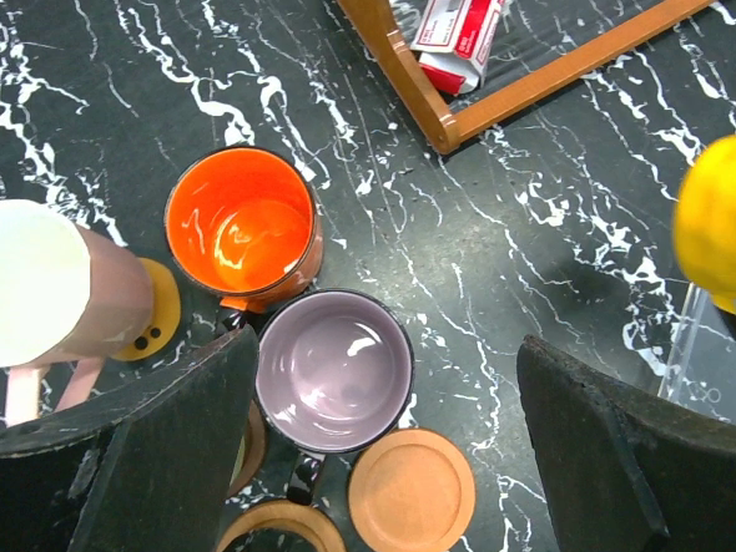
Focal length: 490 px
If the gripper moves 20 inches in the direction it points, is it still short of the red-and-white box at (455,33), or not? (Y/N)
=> N
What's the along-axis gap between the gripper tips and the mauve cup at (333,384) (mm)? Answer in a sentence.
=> Only counting the approach direction, the mauve cup at (333,384) is forward of the fingertip plane by 83 millimetres.
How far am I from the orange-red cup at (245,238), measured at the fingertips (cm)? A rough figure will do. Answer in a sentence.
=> Distance from the claw tips to the orange-red cup at (245,238) is estimated at 24 centimetres.
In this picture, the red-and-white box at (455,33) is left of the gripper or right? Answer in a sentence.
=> Horizontally, the red-and-white box at (455,33) is offset from the gripper to the right.
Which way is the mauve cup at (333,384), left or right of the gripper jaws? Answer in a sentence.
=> Measured against the claw, the mauve cup at (333,384) lies left.
